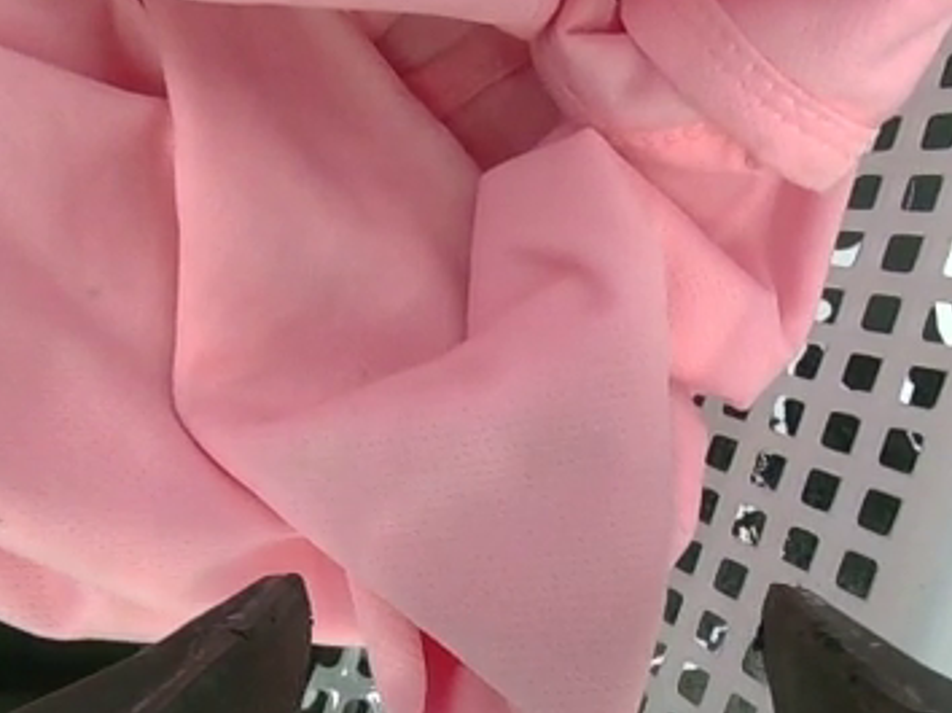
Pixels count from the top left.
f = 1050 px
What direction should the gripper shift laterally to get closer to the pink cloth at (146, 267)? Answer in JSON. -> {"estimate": "left"}
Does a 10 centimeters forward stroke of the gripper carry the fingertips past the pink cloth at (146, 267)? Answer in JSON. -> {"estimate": true}
